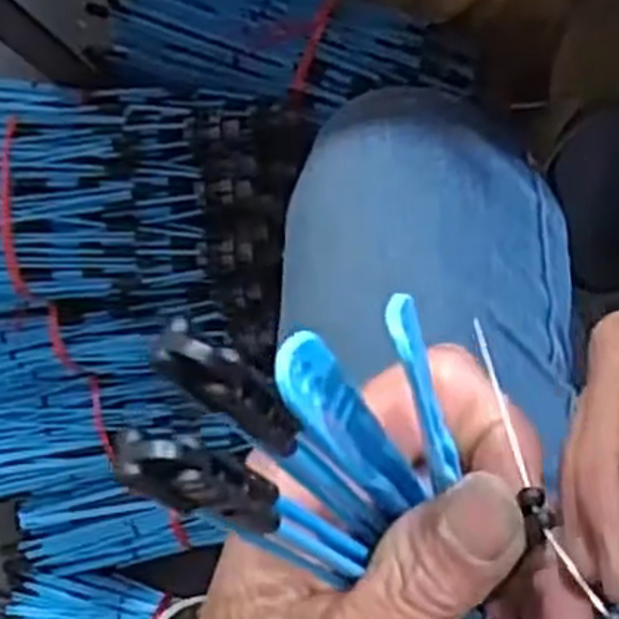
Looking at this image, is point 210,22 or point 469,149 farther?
point 210,22

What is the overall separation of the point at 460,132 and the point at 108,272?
310 mm

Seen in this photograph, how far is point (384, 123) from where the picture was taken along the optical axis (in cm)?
45.9

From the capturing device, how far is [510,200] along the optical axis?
45.3cm

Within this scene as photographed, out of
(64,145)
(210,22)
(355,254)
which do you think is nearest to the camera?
(355,254)

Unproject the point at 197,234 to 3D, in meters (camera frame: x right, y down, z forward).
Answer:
(-0.074, -0.049, 0.678)

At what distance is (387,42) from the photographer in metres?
0.796

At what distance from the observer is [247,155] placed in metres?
0.713

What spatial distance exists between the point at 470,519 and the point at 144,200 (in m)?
0.530

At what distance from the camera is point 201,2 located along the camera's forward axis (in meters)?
0.782

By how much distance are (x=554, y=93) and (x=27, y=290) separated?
0.436 m

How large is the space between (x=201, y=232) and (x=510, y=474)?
1.637 feet

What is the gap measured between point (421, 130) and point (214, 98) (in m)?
0.351

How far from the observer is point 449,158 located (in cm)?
44.9

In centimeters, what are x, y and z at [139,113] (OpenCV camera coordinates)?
(-11.5, -13.2, 70.2)

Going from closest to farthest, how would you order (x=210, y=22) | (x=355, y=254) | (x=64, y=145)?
(x=355, y=254) < (x=64, y=145) < (x=210, y=22)

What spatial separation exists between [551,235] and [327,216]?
103mm

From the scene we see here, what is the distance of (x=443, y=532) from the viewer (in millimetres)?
183

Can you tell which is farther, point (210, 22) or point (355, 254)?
point (210, 22)

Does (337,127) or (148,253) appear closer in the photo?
(337,127)

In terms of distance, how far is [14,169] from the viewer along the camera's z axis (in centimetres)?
68.2

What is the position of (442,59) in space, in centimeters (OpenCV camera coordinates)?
(10.3, -19.1, 80.0)

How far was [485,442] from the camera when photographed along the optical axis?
0.662 ft
